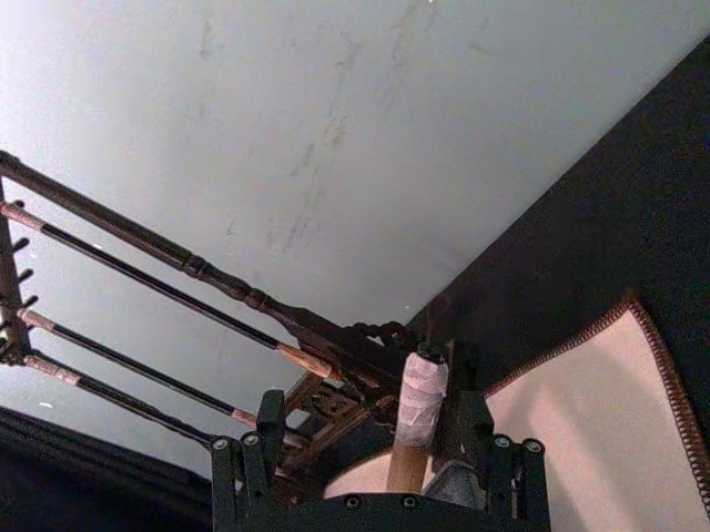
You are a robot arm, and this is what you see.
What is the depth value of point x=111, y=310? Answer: about 622 millimetres
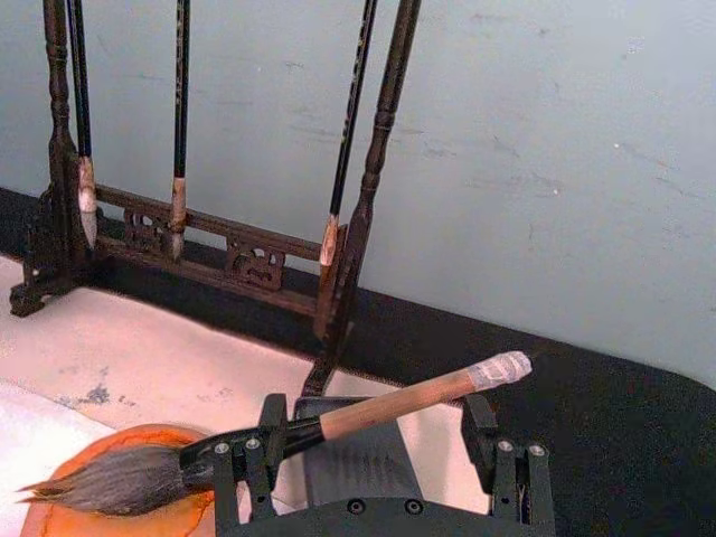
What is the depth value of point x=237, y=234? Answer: about 340 millimetres
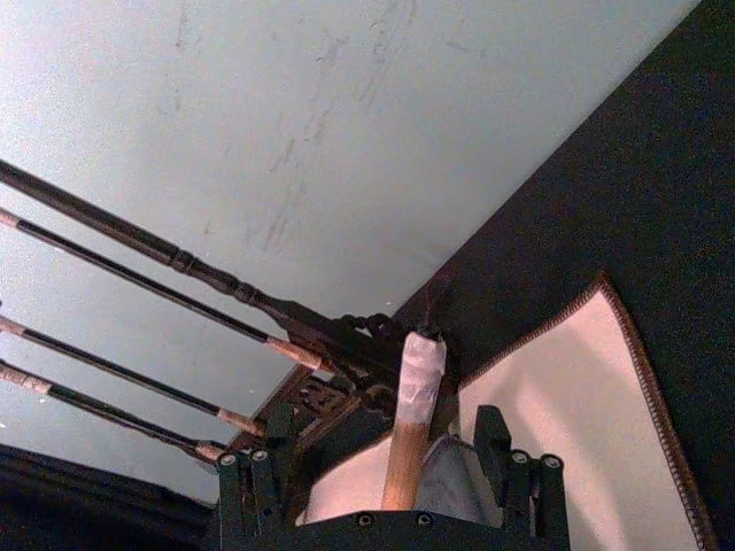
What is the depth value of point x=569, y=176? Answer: about 318 millimetres
